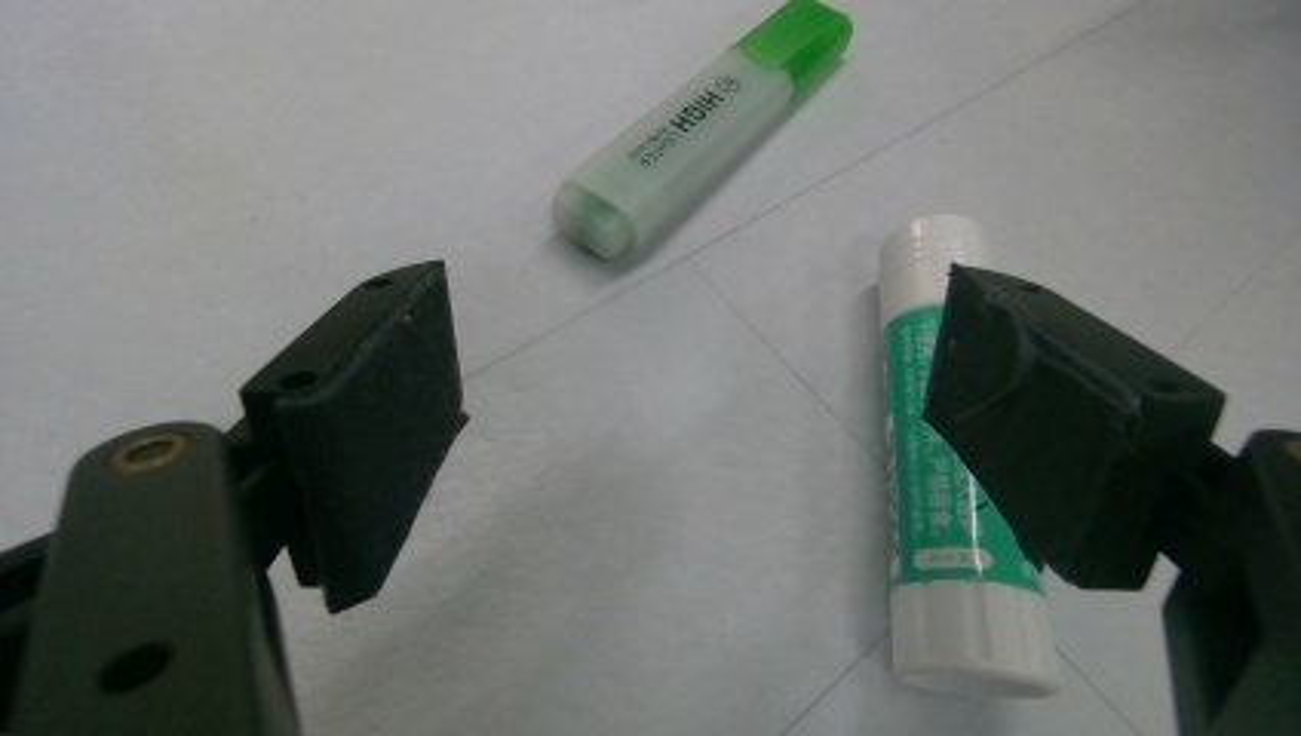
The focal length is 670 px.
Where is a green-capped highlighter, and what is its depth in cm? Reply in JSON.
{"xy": [630, 191], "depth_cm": 15.9}
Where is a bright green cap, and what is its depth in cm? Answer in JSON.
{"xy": [796, 41], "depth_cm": 19.6}
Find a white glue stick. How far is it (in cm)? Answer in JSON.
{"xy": [968, 611], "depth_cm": 10.7}
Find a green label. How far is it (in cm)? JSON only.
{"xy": [955, 541], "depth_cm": 11.2}
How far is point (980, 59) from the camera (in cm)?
22.3
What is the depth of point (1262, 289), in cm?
18.0
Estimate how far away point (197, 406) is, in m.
0.137
